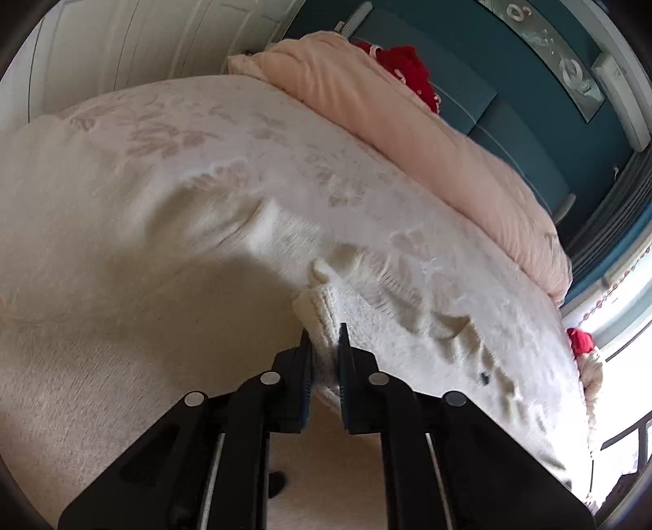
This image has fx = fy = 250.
**Question:** Where in the image do you see the pale floral bedspread, and how far from the camera (in centimetres)? If something is missing from the image, reply "can't see it".
**Answer:** column 183, row 163, 21 cm

**Question:** Distance of the spot at pixel column 461, row 214 from camera < 140 cm?
**Answer:** yes

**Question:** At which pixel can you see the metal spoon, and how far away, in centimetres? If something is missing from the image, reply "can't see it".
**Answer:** can't see it

**Question:** Is there a teal headboard in view?
**Answer:** yes

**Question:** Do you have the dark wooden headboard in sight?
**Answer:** no

